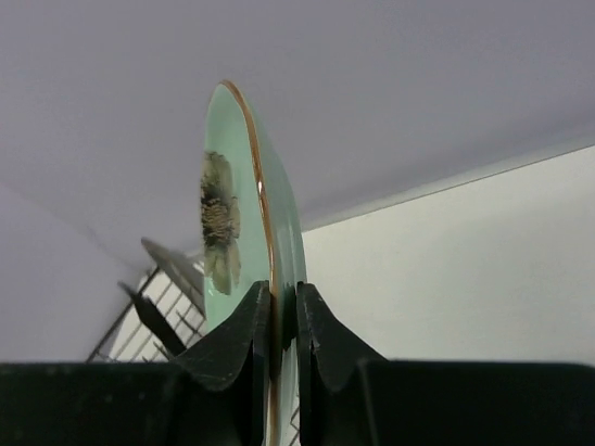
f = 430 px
1. Work out whether the spot at pixel column 308, row 162 or the spot at pixel column 545, row 94 is the more distant one.
[1] the spot at pixel column 308, row 162 [2] the spot at pixel column 545, row 94
[1] the spot at pixel column 308, row 162
2. Is the spot at pixel column 116, row 123 more than 50 centimetres from where the picture was taken?
[1] No [2] Yes
[2] Yes
3. In this picture, how far from the camera is the spot at pixel column 570, row 152?
[1] 91.0 centimetres [2] 53.3 centimetres
[2] 53.3 centimetres
4. What's the distance from my viewpoint to the spot at pixel column 561, row 276?
[1] 44.8 centimetres [2] 28.3 centimetres
[1] 44.8 centimetres
